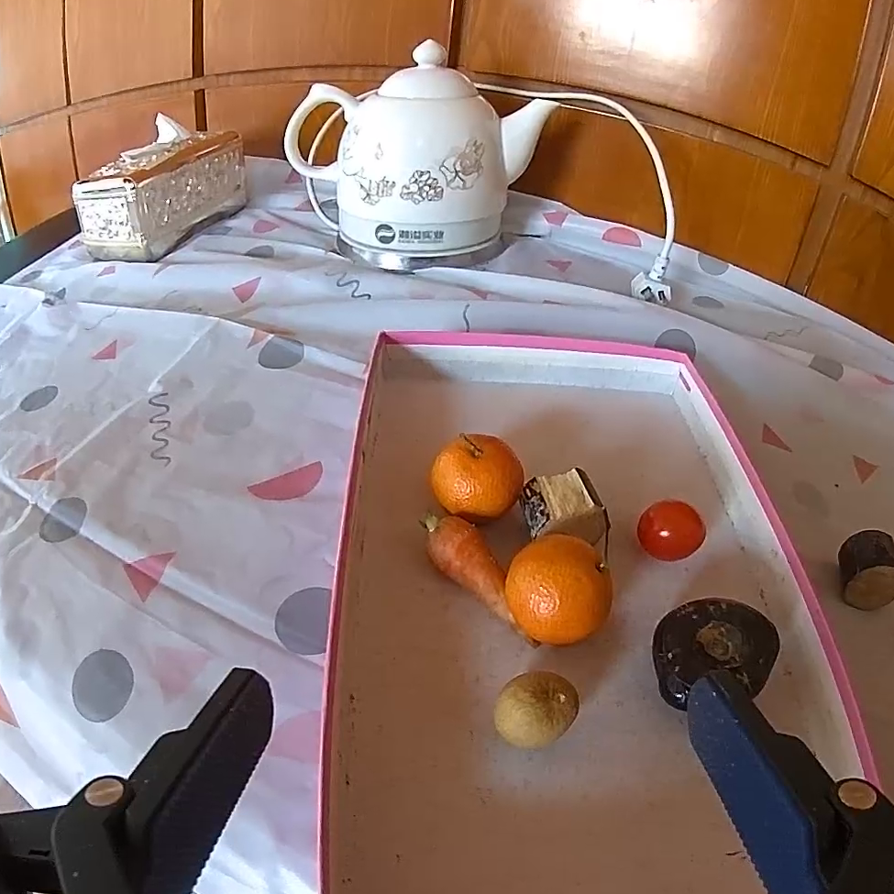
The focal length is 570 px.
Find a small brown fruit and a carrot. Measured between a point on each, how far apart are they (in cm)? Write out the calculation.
Small brown fruit: at (536, 706), depth ≈ 17.2 cm
Carrot: at (460, 553), depth ≈ 21.9 cm
Gap in the image plane ≈ 5.3 cm
Depth gap = 21.9 - 17.2 = 4.7 cm
Straight-line distance = sqrt(gap in the image plane^2 + depth gap^2) = sqrt(5.3^2 + 4.7^2) = 7.1 cm
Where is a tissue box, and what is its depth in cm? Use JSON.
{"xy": [160, 193], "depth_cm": 41.7}
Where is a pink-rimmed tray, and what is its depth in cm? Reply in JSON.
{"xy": [465, 851], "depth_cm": 15.9}
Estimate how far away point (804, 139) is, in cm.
36.0
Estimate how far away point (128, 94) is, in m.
0.552
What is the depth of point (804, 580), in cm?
21.2
